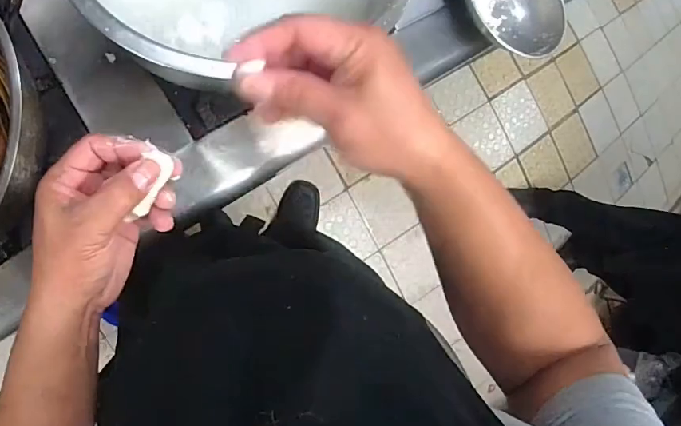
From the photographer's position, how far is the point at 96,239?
27.4 centimetres

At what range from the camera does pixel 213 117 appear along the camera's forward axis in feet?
1.798

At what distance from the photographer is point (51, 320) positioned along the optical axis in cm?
27.9

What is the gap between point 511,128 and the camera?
5.245ft

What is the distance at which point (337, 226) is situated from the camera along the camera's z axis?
142.5 cm

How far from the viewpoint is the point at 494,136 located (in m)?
1.583

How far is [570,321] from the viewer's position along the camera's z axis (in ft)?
1.055

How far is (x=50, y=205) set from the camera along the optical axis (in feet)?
0.901

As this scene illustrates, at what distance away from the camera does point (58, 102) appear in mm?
489
